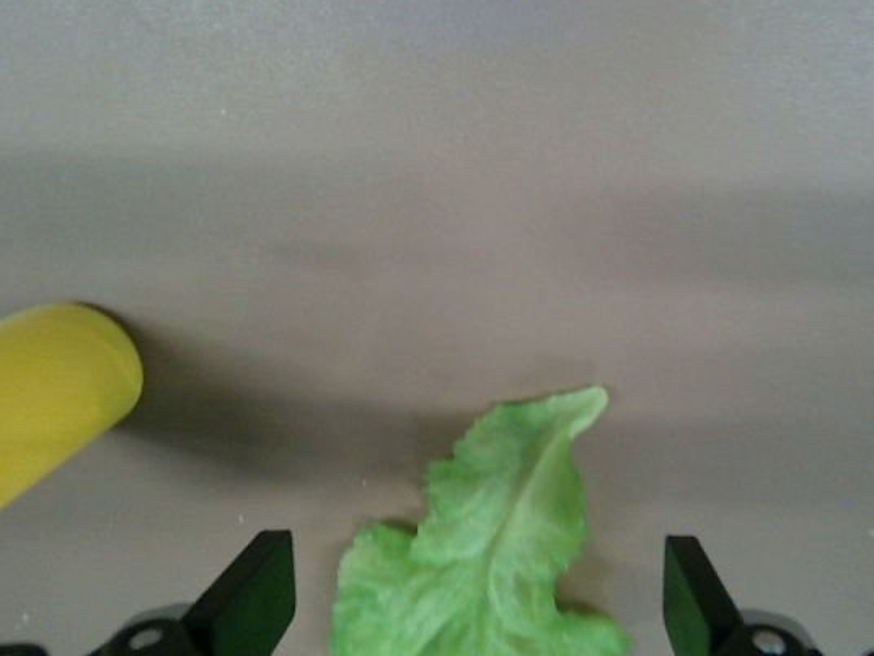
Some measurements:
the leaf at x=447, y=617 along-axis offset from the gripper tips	71 mm
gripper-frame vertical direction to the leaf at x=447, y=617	down
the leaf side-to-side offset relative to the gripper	left by 19 mm
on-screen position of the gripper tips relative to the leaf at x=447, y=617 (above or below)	above
